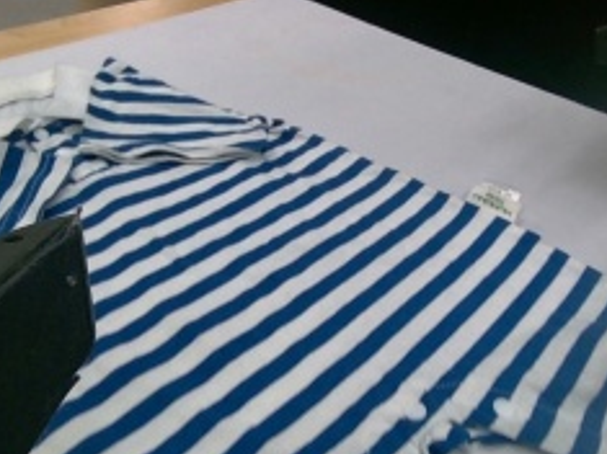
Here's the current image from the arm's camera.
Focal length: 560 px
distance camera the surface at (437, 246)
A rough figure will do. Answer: Roughly 0.31 meters from the viewpoint.
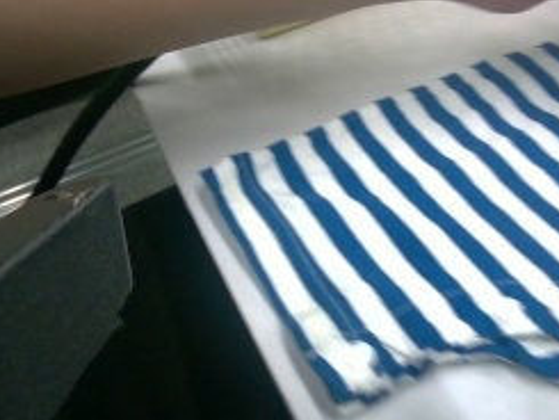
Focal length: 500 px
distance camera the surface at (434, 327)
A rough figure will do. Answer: Roughly 0.15 meters from the viewpoint.
